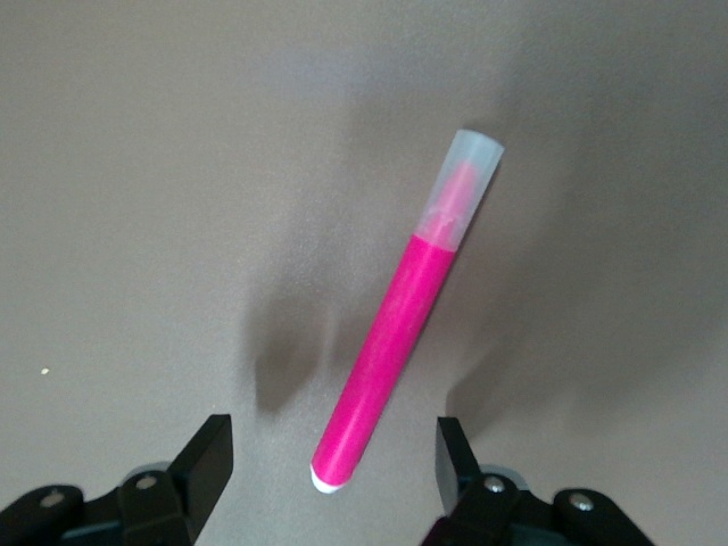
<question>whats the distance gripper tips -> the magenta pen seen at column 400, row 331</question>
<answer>Around 5.0 cm.</answer>
